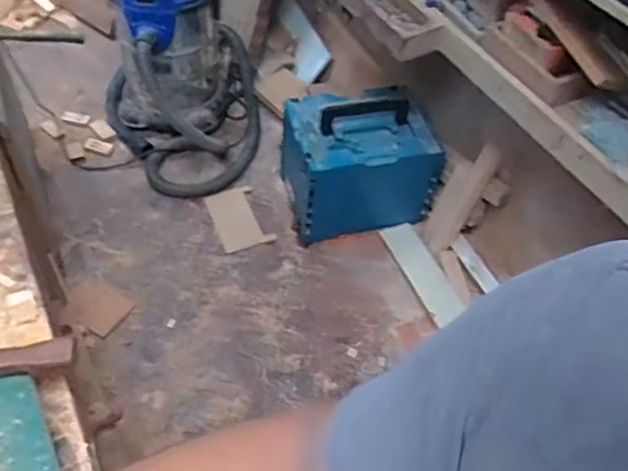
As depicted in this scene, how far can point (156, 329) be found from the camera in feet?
5.130

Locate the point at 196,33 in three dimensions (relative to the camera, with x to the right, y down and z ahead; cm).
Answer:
(-37.7, -64.9, 193.3)

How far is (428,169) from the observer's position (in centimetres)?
168.8

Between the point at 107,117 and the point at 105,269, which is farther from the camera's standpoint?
the point at 107,117

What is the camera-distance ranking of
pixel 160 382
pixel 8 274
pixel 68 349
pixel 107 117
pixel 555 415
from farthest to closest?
pixel 107 117 → pixel 160 382 → pixel 8 274 → pixel 68 349 → pixel 555 415

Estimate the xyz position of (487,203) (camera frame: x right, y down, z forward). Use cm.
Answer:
(48.5, -8.9, 167.3)

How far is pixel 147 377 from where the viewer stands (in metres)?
1.471

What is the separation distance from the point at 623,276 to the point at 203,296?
151.3 cm

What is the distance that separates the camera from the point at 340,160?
5.259 ft

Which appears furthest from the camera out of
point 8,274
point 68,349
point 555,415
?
point 8,274

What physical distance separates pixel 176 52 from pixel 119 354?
37.26 inches

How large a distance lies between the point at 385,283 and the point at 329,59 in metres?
0.973

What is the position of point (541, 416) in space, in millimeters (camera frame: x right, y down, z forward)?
(77, 62, 205)

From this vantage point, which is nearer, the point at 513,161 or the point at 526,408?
the point at 526,408

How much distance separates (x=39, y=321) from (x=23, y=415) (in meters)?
0.128

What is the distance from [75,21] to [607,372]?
2812mm

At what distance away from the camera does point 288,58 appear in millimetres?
2239

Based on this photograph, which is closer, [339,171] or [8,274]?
[8,274]

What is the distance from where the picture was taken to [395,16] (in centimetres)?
133.7

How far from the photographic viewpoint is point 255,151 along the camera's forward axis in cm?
206.6

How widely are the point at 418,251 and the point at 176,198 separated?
753mm

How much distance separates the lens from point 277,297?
1676 mm

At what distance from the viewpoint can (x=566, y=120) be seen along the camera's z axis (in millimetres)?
1136
